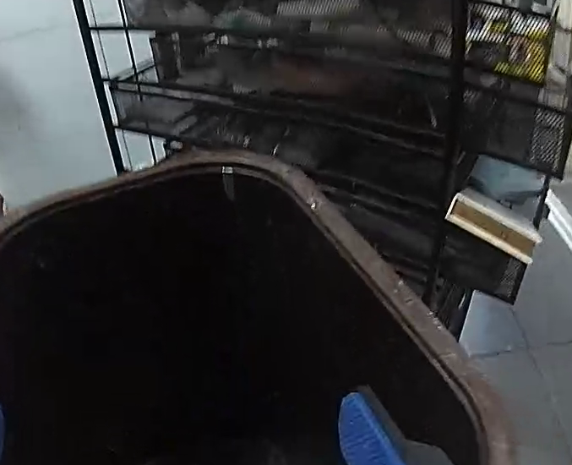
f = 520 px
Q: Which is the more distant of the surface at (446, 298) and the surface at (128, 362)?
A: the surface at (446, 298)
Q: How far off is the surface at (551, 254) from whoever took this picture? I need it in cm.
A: ~121.6 cm
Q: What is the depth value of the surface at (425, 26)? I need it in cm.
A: ~42.0 cm
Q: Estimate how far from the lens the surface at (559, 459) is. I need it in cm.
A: ~77.9 cm
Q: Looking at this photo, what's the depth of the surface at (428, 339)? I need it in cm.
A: ~21.0 cm
